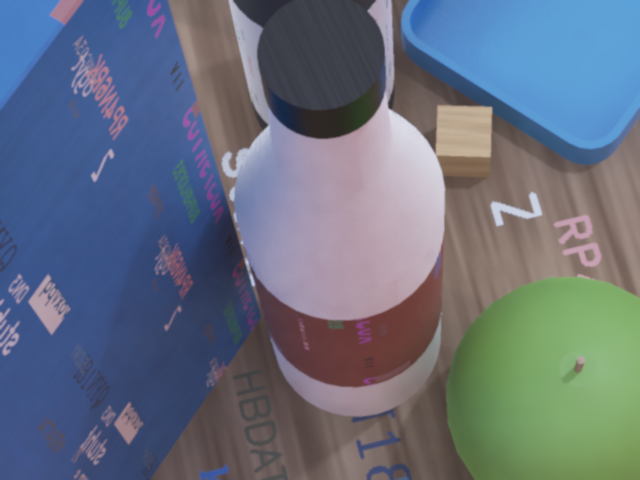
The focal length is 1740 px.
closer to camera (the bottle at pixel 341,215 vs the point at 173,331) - The bottle at pixel 341,215.
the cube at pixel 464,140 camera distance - 62.6 cm.
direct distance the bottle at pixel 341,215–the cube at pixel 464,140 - 17.7 cm.
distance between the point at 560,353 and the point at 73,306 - 16.7 cm.
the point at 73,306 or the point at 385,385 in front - The point at 73,306.
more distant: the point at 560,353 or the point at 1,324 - The point at 560,353.
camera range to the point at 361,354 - 54.0 cm.
